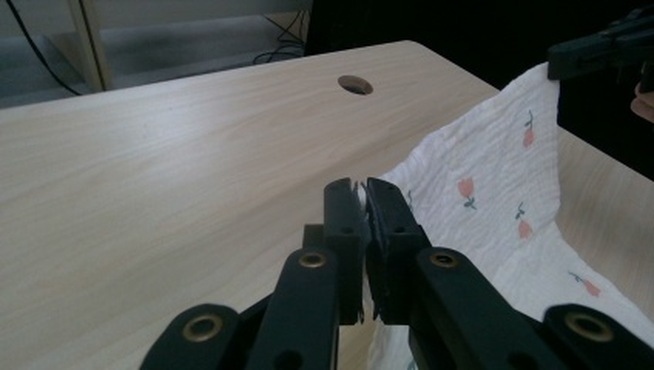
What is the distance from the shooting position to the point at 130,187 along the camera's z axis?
0.826 ft

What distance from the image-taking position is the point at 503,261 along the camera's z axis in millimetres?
272

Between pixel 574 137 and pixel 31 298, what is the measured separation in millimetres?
634

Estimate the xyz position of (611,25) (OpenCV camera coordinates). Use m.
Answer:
(0.234, -0.130, 0.272)

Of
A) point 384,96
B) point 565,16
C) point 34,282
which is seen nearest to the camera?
point 34,282

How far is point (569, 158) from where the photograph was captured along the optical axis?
17.63 inches

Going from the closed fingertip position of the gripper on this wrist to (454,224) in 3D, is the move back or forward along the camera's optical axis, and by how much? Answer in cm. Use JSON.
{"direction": "forward", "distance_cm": 10.9}

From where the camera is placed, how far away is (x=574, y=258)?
302 mm

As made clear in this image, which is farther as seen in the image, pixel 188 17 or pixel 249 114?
pixel 188 17

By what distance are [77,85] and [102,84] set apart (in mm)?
84

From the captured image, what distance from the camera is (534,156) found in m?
0.27

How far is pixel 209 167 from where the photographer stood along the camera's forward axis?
0.933 feet

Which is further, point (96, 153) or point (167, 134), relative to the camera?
point (167, 134)

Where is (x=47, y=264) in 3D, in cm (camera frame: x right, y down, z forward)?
(-16.8, 4.8, 20.0)

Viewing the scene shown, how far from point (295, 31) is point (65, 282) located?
79.98 inches

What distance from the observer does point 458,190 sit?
218 millimetres

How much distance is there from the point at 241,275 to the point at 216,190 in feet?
0.26

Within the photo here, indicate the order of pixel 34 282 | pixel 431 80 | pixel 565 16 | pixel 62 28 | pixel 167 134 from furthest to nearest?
pixel 62 28
pixel 565 16
pixel 431 80
pixel 167 134
pixel 34 282

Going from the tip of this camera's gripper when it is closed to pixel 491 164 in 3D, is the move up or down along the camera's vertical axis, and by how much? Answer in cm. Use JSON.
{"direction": "up", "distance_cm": 2.1}

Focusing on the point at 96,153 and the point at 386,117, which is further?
the point at 386,117

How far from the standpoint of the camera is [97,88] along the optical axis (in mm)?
1244

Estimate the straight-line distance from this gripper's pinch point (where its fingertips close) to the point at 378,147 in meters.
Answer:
0.26

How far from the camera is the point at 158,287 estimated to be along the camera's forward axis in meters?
0.21

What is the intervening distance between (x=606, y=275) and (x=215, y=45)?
1.79m

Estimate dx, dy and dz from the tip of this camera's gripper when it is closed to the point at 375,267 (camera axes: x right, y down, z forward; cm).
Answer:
(0.2, 1.4, -2.8)

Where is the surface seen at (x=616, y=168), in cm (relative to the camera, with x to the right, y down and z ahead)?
(40.2, -2.1, 45.8)

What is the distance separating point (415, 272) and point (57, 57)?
1.72m
